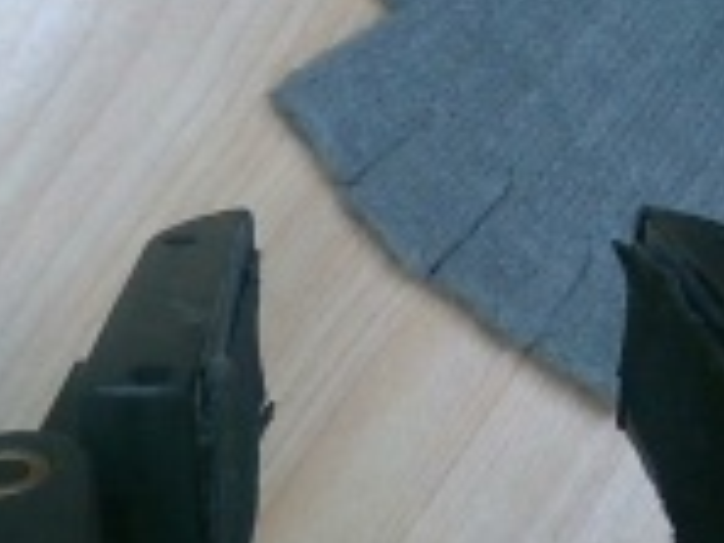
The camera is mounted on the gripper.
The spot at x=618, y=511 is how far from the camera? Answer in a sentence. The range from the camera to the spot at x=618, y=511 is 21.1 centimetres.
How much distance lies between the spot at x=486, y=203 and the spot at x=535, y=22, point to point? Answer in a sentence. The estimated distance from the spot at x=535, y=22 to the spot at x=486, y=203 is 4.3 centimetres.
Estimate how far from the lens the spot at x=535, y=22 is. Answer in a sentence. The spot at x=535, y=22 has a depth from the camera of 23.0 centimetres.
